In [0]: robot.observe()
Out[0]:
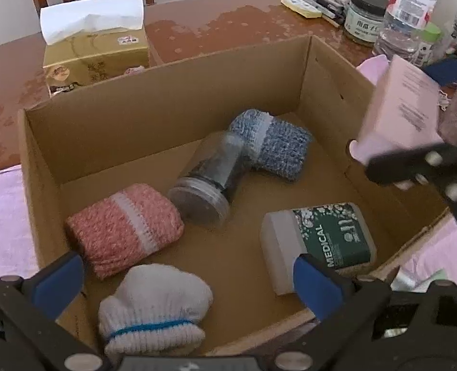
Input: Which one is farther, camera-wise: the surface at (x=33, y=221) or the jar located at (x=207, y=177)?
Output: The jar located at (x=207, y=177)
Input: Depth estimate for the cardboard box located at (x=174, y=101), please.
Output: 31.4 centimetres
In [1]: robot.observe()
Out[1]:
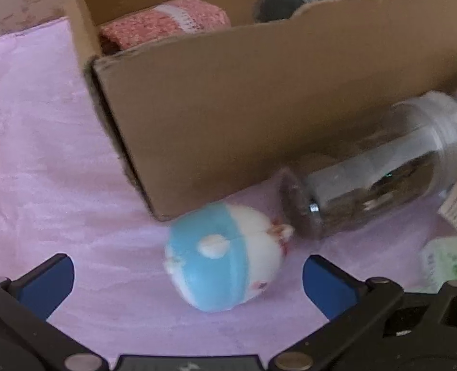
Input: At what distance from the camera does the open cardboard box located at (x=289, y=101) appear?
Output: 13.8 centimetres
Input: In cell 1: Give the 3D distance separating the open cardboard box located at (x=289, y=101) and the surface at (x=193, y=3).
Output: 14.5 centimetres
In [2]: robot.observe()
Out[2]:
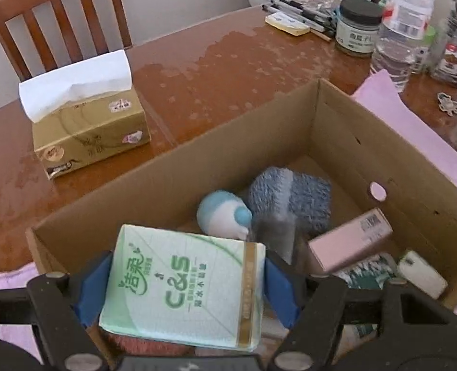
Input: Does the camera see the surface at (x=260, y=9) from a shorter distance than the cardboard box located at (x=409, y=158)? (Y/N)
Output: N
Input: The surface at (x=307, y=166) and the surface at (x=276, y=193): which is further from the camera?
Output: The surface at (x=307, y=166)
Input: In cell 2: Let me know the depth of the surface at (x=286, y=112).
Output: 31.8 centimetres
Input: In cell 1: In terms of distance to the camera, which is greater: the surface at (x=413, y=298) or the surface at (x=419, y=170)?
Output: The surface at (x=419, y=170)
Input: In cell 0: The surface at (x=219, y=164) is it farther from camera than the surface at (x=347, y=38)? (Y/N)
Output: N
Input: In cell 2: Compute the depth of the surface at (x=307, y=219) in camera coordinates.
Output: 31.8 centimetres
